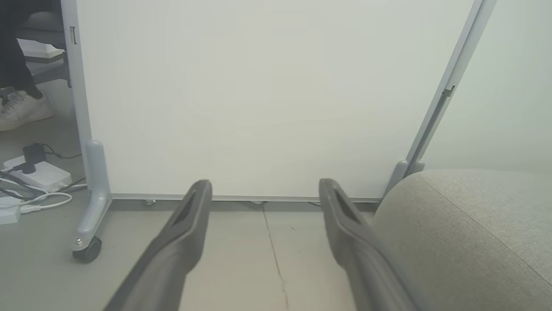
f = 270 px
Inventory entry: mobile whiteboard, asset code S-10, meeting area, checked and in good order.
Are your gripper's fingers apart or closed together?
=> The gripper's fingers are apart, with a gap between them.
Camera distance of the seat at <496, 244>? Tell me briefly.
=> Estimated at 0.43 m.
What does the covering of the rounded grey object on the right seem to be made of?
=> It seems to be covered in woven fabric.
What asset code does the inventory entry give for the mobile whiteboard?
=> The mobile whiteboard's asset code is S-10.
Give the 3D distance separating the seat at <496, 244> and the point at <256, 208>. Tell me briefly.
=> It's about 0.64 m.
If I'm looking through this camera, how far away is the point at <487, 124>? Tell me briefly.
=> I'd estimate 0.91 m.
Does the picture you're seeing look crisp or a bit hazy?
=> A bit hazy.
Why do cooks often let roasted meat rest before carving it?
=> Resting lets the juices settle back through the meat, so less is lost when it's cut.
